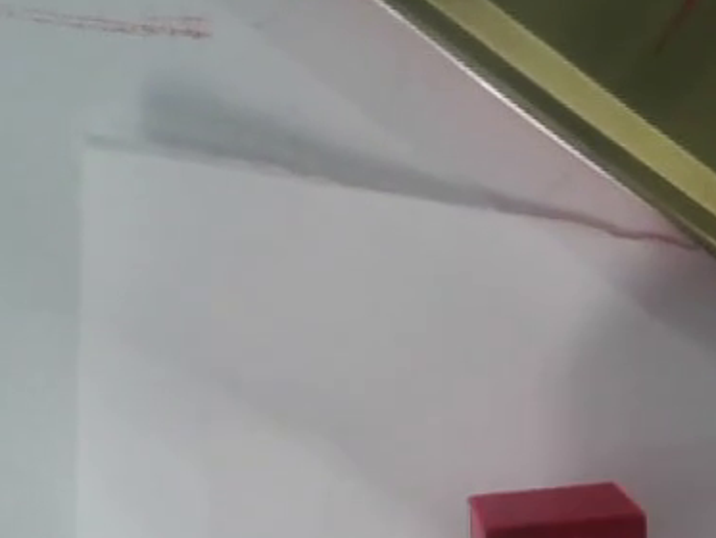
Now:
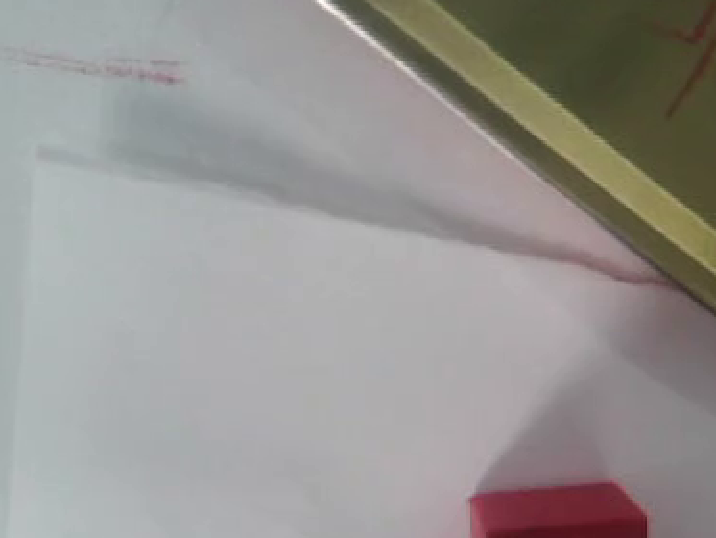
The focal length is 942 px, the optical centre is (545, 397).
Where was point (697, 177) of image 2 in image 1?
[687, 114]
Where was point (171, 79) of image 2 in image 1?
[197, 37]
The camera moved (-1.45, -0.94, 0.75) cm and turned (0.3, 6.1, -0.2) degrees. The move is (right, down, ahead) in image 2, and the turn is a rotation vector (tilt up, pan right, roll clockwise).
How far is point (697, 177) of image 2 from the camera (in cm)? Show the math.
Match in image 1: (687, 114)
Lens distortion: small
Corrected for the turn = (687, 114) rotated by (-0.3, -6.1, 0.2) degrees = (586, 123)
Shift in x = 586 − 697 = -111 px
Pixels from centre = 586 − 545 = 41 px
Depth = (focal length × move right − pixels from centre × move ahead) ÷ shift = (942 × (-1.45) − 41 × 0.75) ÷ (-111) = (-1365.9 − 30.75) ÷ (-111) = -1396.65 ÷ (-111) = 12.6 cm
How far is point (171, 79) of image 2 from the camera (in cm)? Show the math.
Match in image 1: (197, 37)
Lens distortion: small
Corrected for the turn = (197, 37) rotated by (-0.3, -6.1, 0.2) degrees = (80, 24)
Shift in x = 80 − 171 = -91 px
Pixels from centre = 80 − 545 = -465 px
Depth = (focal length × move right − pixels from centre × move ahead) ÷ shift = (942 × (-1.45) − (-465) × 0.75) ÷ (-91) = (-1365.9 − (-348.75)) ÷ (-91) = -1017.15 ÷ (-91) = 11.2 cm
